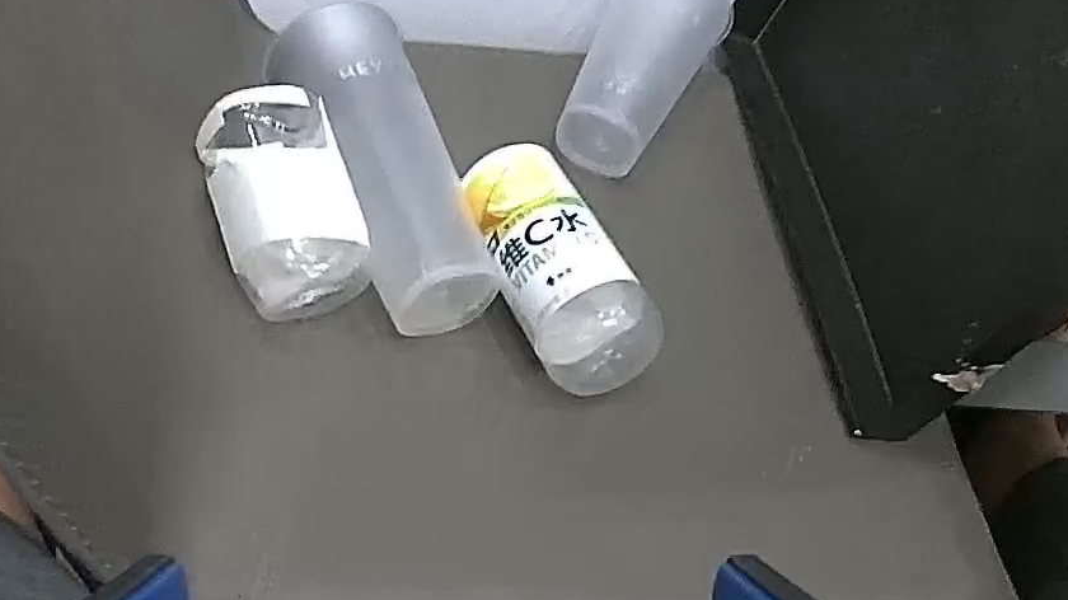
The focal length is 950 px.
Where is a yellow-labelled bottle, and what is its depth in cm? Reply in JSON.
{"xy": [560, 266], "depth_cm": 44.0}
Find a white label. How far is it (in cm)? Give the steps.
Location: (280, 215)
Endpoints: (214, 207), (352, 190)
Size in the image = √((352 - 214)² + (207 - 190)²) = 139 px
True size ≈ 6.7 cm
Depth = focal length × true size / size in the image = 950 × 6.7 / 139 = 45.8 cm
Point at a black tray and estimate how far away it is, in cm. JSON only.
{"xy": [1049, 5], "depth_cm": 39.0}
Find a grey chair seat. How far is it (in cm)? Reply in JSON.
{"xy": [591, 514], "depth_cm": 42.0}
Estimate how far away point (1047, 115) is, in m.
0.390
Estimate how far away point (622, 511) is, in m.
0.423
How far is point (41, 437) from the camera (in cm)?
27.9
